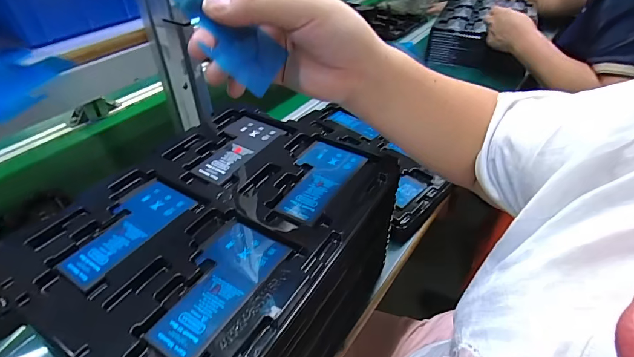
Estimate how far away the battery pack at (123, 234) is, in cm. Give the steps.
Endpoints: (64, 275), (175, 190)
True size ≈ 11.1 cm
Size in the image = √((175 − 64)² + (275 − 190)²) = 140 px
Focal length ≈ 370 px
Depth = focal length × true size / size in the image = 370 × 11.1 / 140 = 29.3 cm
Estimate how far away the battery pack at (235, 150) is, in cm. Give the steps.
Endpoints: (196, 175), (263, 122)
True size ≈ 8.7 cm
Size in the image = √((263 − 196)² + (175 − 122)²) = 85 px
Depth = focal length × true size / size in the image = 370 × 8.7 / 85 = 37.9 cm
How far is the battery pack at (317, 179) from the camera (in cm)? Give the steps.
Endpoints: (341, 148), (284, 214)
True size ≈ 7.9 cm
Size in the image = √((341 − 284)² + (214 − 148)²) = 87 px
Depth = focal length × true size / size in the image = 370 × 7.9 / 87 = 33.6 cm
